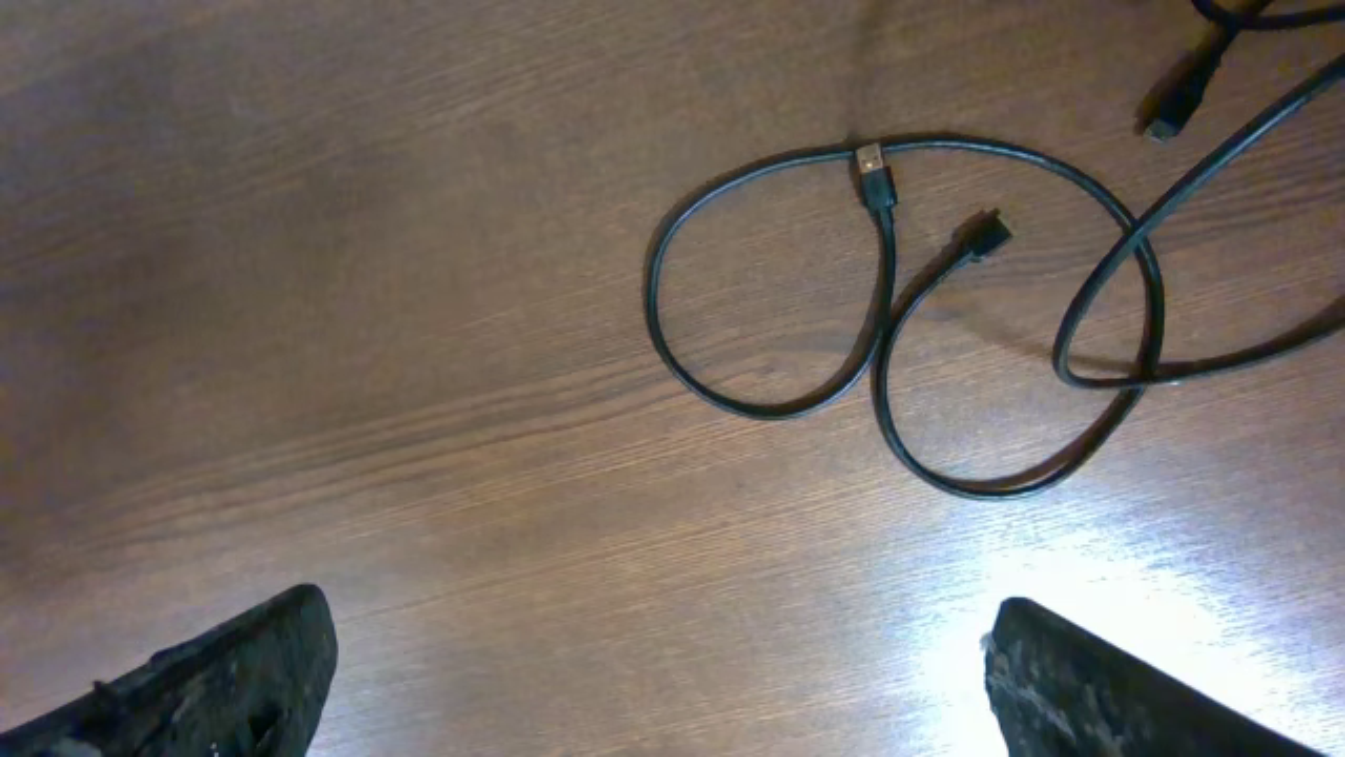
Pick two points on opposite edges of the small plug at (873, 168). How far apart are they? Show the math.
True span ≈ 3.1 cm
Opposite edges: (869, 146), (882, 208)
Span in the image = √((882 - 869)² + (208 - 146)²) = 63 px
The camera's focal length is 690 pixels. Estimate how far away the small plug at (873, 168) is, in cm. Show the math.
Depth = focal length · true span / span in the image = 690 · 3.1 / 63 = 34.0 cm
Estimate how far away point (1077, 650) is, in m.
0.076
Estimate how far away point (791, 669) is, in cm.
36.6
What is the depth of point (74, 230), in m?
0.388
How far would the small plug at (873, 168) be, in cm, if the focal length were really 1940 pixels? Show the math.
Depth = focal length · true span / span in the image = 1940 · 3.1 / 63 = 95.5 cm
